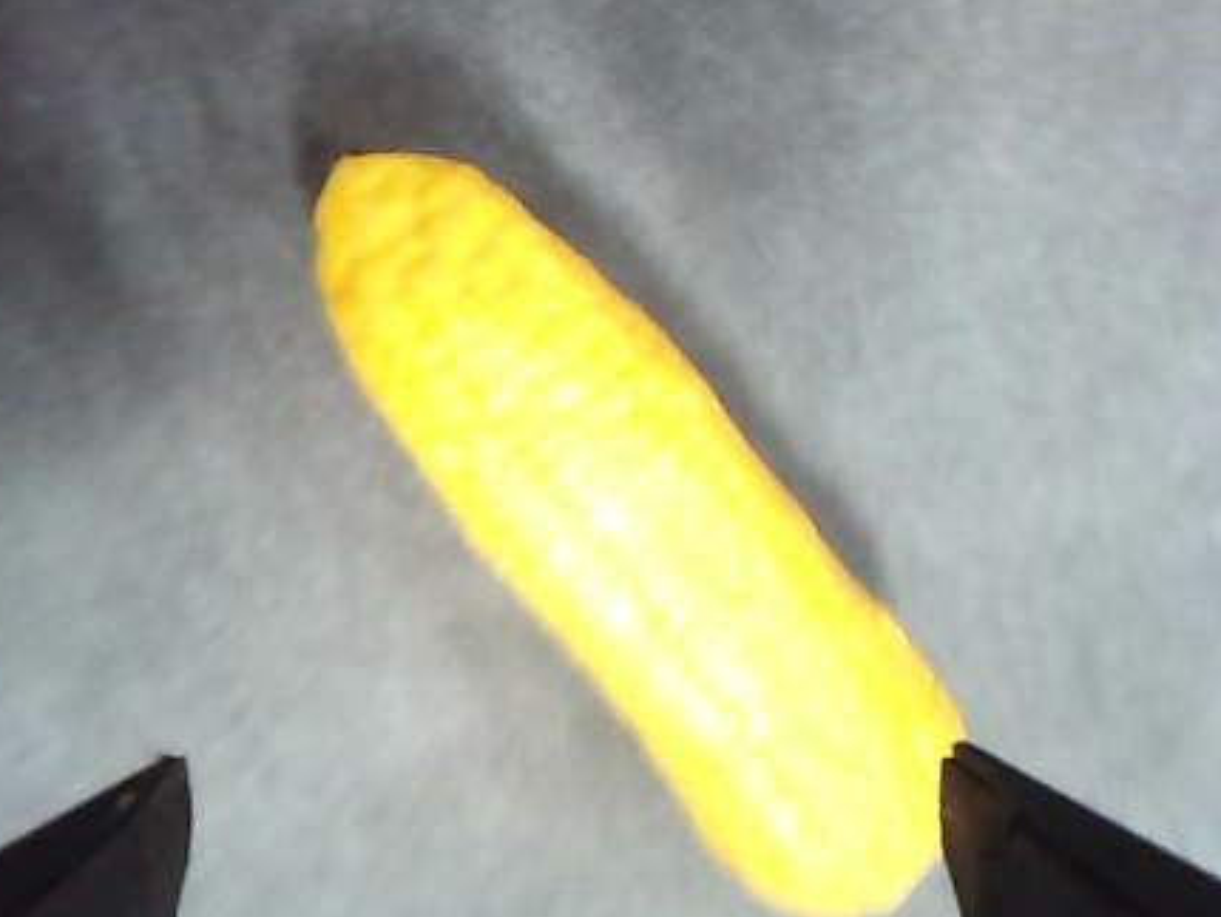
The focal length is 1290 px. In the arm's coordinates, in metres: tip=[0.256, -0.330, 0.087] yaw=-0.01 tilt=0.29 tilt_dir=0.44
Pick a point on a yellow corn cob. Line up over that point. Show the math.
Yellow corn cob: pixel (563, 430)
Spot straight below the gripper: (447, 598)
Error right in the picture ≈ 0.010 m
Error up in the picture ≈ 0.031 m
Picture right, in the arm's axes = (cos(yaw), sin(yaw)) = (cos(-0.01), sin(-0.01)) = (1.000, -0.010)
Picture up, in the arm's axes = (-sin(yaw), cos(yaw)) = (0.010, 1.000)
Move = error right × picture right + error up × picture up = 0.010 × (1.000, -0.010) + 0.031 × (0.010, 1.000) = (0.010, 0.031) m
Goal = tip + move = (0.256, -0.330) + (0.010, 0.031) = (0.266, -0.299) m
Distance to move = √(0.010² + 0.031²) = 0.033 m
Lined up already (within 0.02 m)? 0.033 ≥ 0.02, so no
